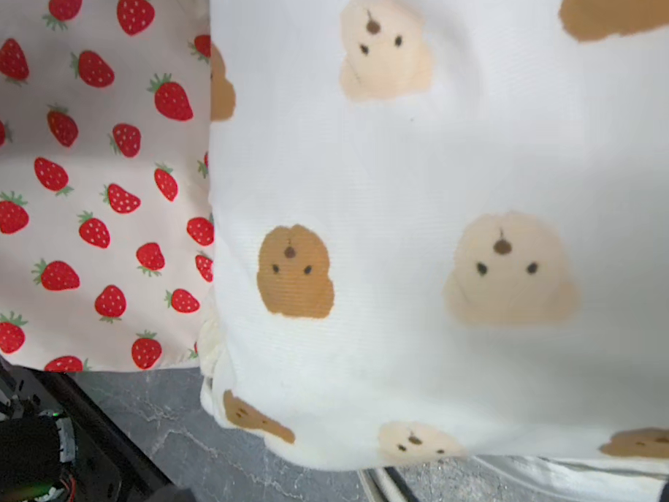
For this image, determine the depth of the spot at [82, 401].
50.0 cm
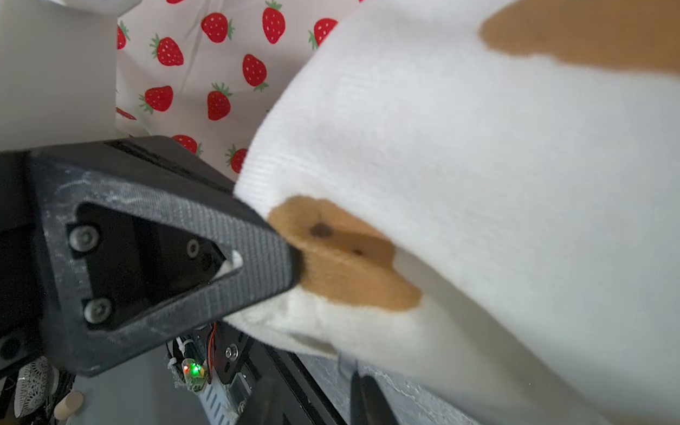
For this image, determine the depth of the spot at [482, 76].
6.1 cm
